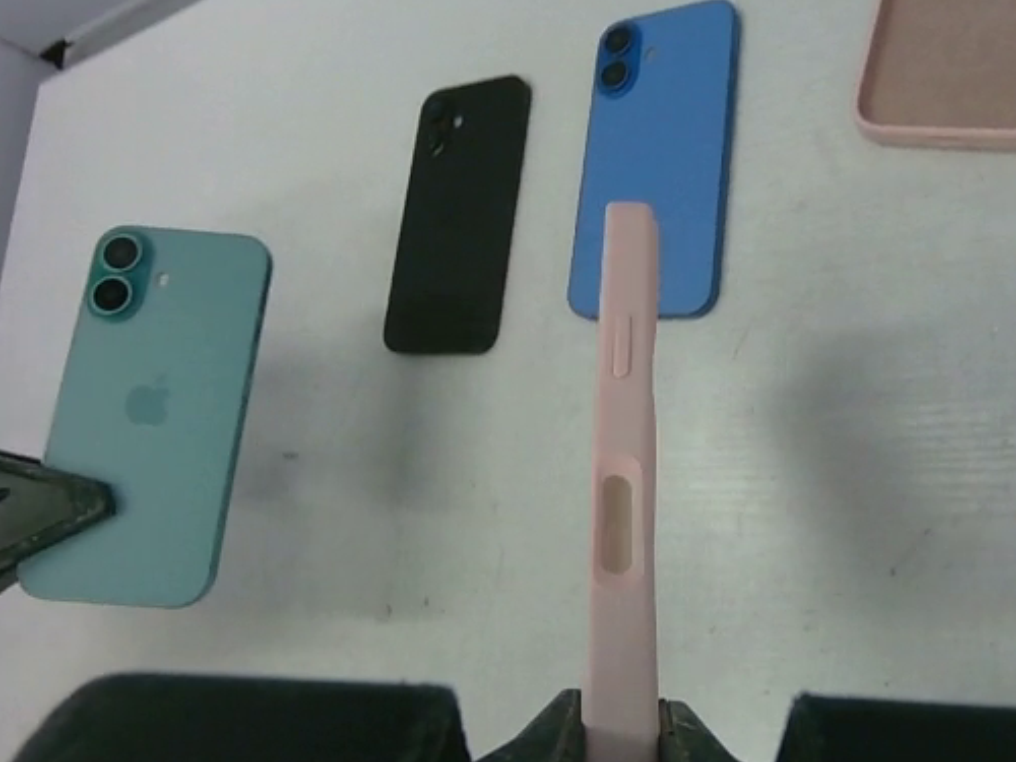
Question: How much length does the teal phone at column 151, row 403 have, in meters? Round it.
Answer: approx. 0.13 meters

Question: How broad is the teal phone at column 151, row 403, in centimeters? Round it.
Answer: approx. 7 centimeters

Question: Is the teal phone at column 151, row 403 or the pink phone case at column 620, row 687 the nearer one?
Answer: the pink phone case

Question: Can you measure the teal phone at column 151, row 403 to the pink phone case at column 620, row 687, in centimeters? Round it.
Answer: approx. 24 centimeters

